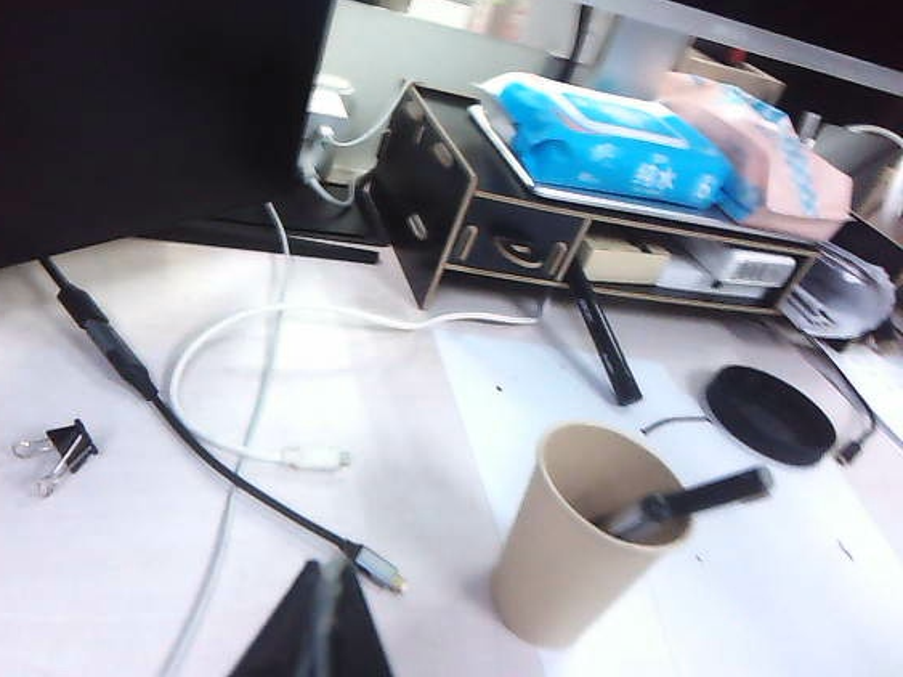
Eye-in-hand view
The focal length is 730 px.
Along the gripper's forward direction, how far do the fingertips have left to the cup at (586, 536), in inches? Approximately 6.1 inches
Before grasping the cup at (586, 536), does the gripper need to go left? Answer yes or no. No
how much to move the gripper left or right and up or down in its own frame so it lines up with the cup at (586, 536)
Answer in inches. 3.3 inches to the right, then 6.3 inches down
